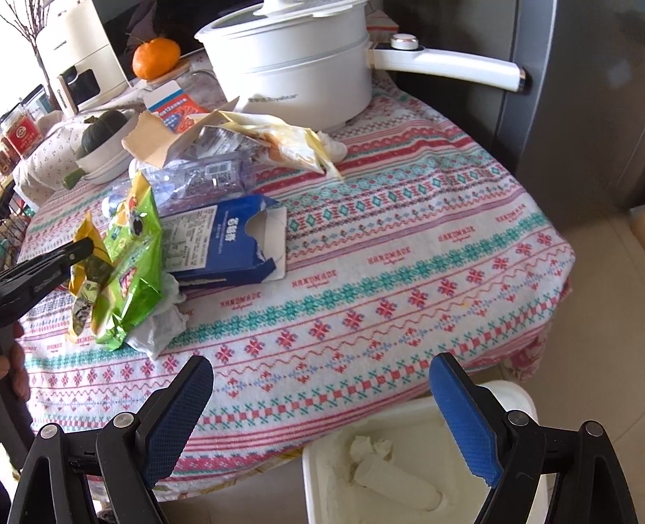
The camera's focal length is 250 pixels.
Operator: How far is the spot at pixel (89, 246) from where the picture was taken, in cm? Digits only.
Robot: 21
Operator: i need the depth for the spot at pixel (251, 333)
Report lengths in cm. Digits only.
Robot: 24
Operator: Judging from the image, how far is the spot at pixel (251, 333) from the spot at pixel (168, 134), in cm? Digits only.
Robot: 33
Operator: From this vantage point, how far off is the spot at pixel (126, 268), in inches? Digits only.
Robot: 9
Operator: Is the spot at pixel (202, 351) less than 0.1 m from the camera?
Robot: No
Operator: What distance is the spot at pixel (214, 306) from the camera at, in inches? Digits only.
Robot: 10
